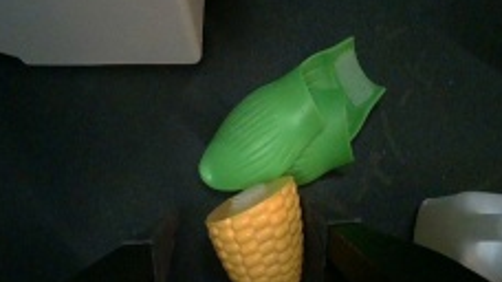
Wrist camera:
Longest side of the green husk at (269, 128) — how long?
8.2 cm.
